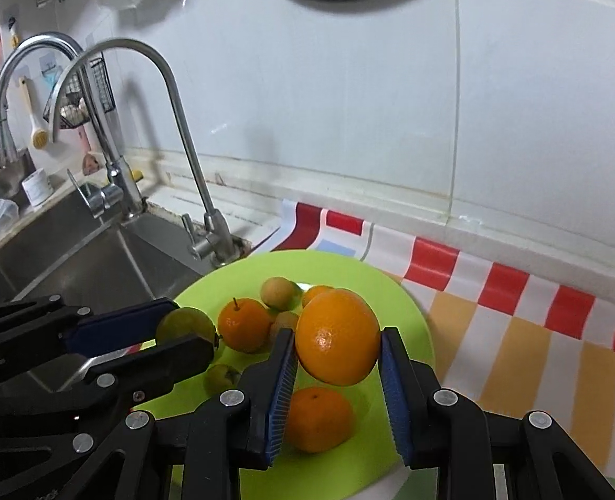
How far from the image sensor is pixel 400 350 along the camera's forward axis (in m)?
0.101

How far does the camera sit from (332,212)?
1.075 ft

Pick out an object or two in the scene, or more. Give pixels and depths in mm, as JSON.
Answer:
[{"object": "steel sink", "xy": [86, 267], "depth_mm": 422}, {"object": "dimpled orange", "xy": [338, 335], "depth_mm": 107}]

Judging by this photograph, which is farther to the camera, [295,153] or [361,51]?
[295,153]

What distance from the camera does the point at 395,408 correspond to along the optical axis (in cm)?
8.3

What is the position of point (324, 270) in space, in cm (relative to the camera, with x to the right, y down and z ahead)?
(1.5, 1.7, 27.6)

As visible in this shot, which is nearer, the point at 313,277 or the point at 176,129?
the point at 313,277

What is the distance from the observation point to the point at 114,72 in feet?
1.610

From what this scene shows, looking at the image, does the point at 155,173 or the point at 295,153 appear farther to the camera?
the point at 155,173

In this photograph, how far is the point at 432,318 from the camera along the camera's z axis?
23.8 centimetres

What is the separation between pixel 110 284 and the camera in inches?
14.74

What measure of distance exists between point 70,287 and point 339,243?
1.327 feet

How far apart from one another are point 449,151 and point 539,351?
0.174 meters

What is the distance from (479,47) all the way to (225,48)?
0.268 metres

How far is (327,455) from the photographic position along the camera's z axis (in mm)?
159

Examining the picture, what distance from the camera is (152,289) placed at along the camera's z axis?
0.351 meters

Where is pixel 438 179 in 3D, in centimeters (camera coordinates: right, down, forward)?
(11.1, -6.0, 25.4)

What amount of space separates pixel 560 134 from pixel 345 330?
205 mm
